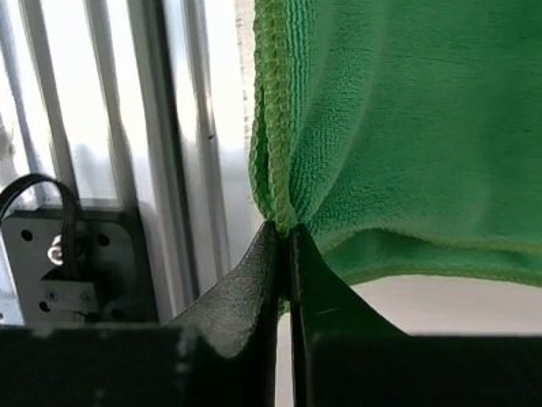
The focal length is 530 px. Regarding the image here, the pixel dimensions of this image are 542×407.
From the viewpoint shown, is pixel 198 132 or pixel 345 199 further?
pixel 198 132

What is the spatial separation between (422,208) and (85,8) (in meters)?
0.159

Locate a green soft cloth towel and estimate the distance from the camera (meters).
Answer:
[463,44], 0.180 meters

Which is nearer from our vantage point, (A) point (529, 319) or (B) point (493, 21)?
(B) point (493, 21)

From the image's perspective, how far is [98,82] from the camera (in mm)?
227

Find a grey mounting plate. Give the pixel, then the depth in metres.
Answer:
[87,245], 0.261 metres

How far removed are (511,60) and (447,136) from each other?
35mm

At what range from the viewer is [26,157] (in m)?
0.244

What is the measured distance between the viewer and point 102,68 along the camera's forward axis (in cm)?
22.4

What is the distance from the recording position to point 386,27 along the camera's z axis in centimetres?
17.6

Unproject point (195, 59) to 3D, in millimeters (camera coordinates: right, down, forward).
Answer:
(-32, -60, 215)

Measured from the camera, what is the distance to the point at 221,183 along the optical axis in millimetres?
237

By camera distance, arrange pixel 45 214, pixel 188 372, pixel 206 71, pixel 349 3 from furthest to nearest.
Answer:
pixel 45 214
pixel 206 71
pixel 349 3
pixel 188 372

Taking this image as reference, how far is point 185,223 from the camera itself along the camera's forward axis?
0.838ft

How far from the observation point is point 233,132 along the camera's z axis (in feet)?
0.740

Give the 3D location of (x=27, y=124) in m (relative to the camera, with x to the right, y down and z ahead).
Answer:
(-0.111, -0.036, 0.241)

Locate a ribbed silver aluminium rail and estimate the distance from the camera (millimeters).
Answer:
(123,44), 218 millimeters

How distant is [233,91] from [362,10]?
0.068 m

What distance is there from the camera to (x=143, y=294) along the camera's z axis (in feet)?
0.870

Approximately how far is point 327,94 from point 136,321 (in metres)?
0.159
